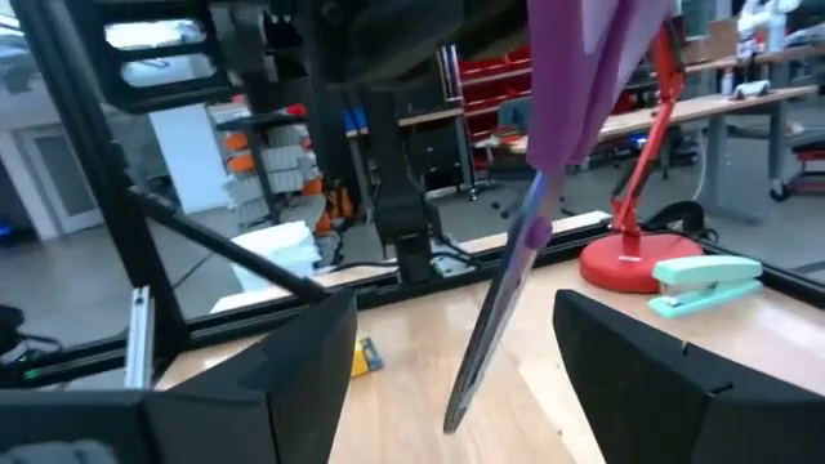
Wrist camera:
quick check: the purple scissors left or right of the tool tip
right

